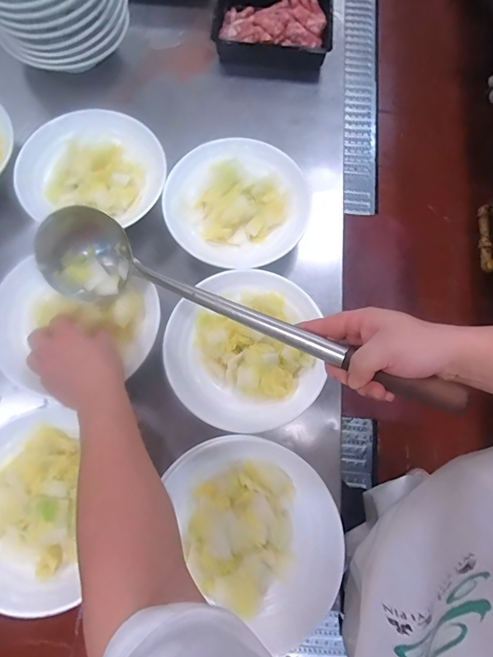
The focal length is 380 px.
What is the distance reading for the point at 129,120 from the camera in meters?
0.596

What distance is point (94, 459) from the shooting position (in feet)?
1.121

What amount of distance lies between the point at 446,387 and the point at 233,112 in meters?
0.608

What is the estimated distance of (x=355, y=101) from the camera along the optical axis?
1644 millimetres

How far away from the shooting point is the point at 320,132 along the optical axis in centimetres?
67.4

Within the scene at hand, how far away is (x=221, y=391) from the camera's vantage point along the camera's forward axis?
521mm

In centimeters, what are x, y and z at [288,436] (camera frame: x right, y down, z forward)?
(6.2, 15.8, 55.6)

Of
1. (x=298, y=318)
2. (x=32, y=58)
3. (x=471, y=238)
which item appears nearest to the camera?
(x=298, y=318)

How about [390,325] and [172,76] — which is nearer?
[390,325]

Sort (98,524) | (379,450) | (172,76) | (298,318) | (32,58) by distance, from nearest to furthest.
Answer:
1. (98,524)
2. (298,318)
3. (32,58)
4. (172,76)
5. (379,450)

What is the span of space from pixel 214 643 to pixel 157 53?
0.873 metres

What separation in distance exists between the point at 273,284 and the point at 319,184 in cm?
25.6

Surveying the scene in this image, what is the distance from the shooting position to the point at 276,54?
2.281 feet

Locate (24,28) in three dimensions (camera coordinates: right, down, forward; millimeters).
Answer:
(-338, -458, 577)

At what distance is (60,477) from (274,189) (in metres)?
0.501

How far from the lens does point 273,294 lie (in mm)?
544

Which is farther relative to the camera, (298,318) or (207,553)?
(298,318)

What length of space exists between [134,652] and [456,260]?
1.601m

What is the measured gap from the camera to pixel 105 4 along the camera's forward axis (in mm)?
600

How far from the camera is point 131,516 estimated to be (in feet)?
0.983

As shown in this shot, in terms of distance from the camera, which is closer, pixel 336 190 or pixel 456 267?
pixel 336 190

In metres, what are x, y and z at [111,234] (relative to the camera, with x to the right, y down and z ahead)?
(-0.170, -0.118, 0.475)

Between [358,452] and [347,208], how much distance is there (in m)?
0.946
